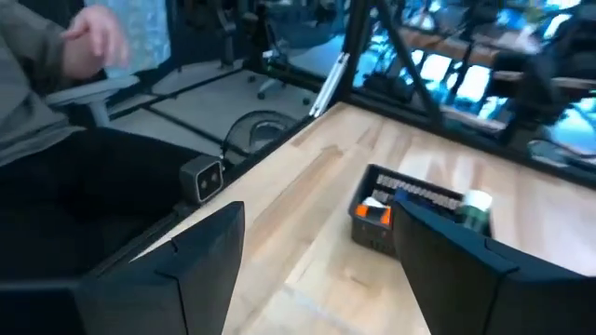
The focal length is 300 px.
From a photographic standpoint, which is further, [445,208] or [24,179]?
[24,179]

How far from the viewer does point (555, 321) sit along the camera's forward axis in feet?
0.166

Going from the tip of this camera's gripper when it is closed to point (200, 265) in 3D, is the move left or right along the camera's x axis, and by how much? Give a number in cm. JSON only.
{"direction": "left", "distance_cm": 3.2}

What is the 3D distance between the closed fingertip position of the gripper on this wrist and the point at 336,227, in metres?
0.281

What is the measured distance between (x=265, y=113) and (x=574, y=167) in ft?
3.140

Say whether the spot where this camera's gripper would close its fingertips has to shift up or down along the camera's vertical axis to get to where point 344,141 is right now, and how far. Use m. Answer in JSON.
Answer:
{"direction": "up", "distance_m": 0.065}

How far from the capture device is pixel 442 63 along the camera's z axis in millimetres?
582

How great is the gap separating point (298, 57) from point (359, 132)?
0.319 m

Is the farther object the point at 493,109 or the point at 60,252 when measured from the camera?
the point at 493,109

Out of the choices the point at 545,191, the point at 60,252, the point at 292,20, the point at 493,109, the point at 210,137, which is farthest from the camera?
the point at 210,137

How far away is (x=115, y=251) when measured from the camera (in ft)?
1.028

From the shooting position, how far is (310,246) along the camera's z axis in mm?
352

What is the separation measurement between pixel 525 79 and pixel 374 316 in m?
0.362

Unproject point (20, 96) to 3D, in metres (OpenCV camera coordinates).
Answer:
(-0.380, -0.098, 0.414)

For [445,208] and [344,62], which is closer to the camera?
[445,208]

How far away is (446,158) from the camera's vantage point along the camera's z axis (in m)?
0.552

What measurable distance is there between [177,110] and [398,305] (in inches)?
92.18

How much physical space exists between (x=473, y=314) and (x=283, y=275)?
0.264 m

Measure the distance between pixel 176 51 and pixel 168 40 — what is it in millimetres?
169

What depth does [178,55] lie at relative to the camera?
9.291ft

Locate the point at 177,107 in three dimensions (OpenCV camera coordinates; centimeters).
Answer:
(-93.6, -46.9, 237.3)

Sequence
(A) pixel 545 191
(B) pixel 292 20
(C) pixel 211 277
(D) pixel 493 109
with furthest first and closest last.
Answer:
(B) pixel 292 20, (D) pixel 493 109, (A) pixel 545 191, (C) pixel 211 277

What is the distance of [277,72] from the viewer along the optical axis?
2.528 ft

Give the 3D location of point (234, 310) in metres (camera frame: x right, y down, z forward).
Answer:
(-0.058, 0.133, 0.280)

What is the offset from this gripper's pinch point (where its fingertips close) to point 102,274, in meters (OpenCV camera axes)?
(-0.199, 0.085, 0.182)

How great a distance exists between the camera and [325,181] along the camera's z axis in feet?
1.485

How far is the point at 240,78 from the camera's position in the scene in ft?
9.923
